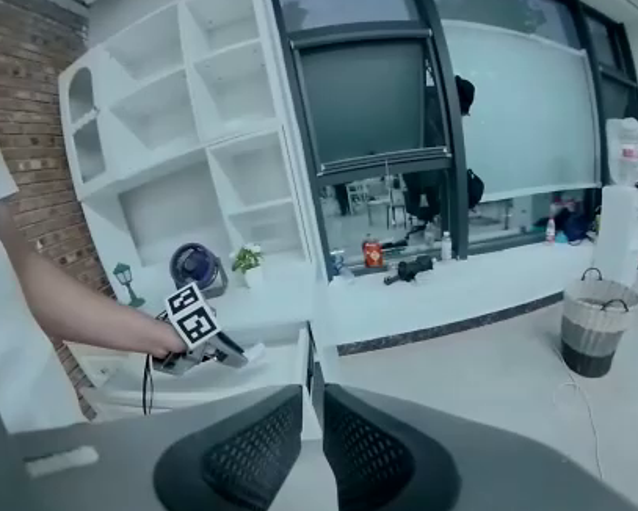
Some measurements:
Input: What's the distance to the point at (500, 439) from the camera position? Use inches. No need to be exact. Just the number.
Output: 2
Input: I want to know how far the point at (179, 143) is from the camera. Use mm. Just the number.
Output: 957
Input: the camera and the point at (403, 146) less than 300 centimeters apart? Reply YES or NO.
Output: YES.
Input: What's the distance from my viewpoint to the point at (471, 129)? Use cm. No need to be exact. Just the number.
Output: 126
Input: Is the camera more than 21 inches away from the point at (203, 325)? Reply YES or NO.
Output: NO.
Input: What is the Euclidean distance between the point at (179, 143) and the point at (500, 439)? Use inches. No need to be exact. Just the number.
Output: 51
